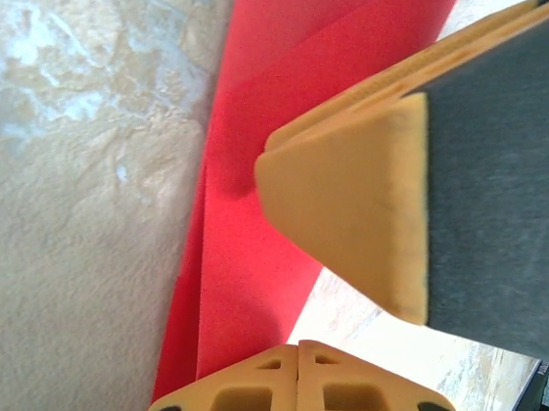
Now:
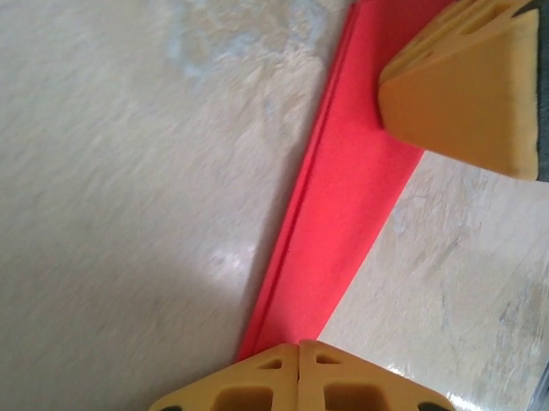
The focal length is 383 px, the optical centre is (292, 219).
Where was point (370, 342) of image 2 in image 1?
out of view
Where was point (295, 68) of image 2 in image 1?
[162, 130]
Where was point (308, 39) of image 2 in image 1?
[182, 101]
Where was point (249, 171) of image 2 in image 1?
[90, 238]
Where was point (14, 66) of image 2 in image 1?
out of view
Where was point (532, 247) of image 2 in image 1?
hidden
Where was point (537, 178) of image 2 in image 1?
moved
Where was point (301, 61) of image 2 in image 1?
[171, 123]
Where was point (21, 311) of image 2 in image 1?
out of view
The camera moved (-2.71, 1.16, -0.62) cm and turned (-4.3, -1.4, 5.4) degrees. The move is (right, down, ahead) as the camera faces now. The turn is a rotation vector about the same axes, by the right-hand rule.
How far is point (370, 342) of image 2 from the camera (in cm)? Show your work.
Same point in image 1: out of view, so can't triangulate
Estimated depth: about 12.2 cm
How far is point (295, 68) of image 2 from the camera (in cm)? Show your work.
Same point in image 1: (162, 130)
Lens distortion: small
With the camera's turn undone = (162, 130) rotated by (4.3, 1.4, -5.4) degrees = (161, 112)
Disparity in x = 161 - 295 = -134 px
Pixels from centre = 161 - 292 = -131 px
Depth = (focal length * move right - pixels from centre * move ahead) / disparity = (383 * (-2.71) - (-131) * (-0.62)) / (-134) = (-1037.93 - 81.22) / (-134) = -1119.15 / (-134) = 8.4 cm
